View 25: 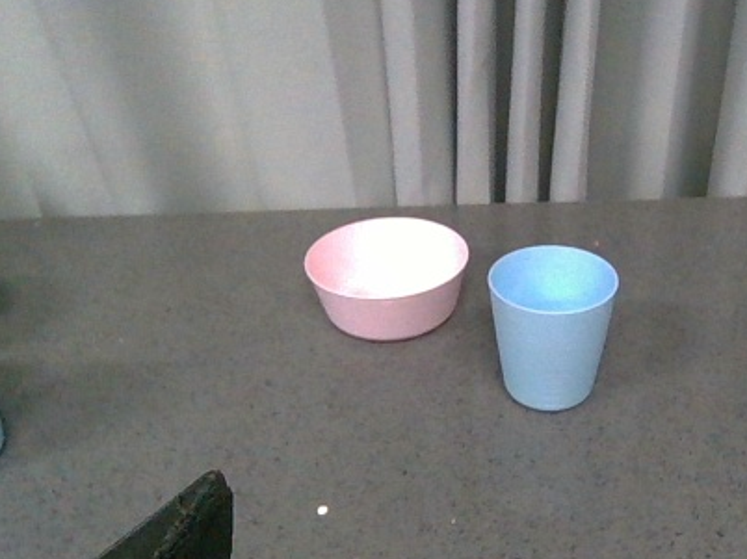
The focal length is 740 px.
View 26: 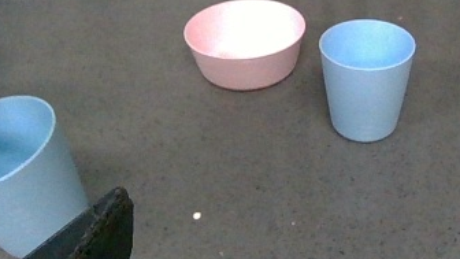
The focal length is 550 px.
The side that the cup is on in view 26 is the right.
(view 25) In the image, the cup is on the right.
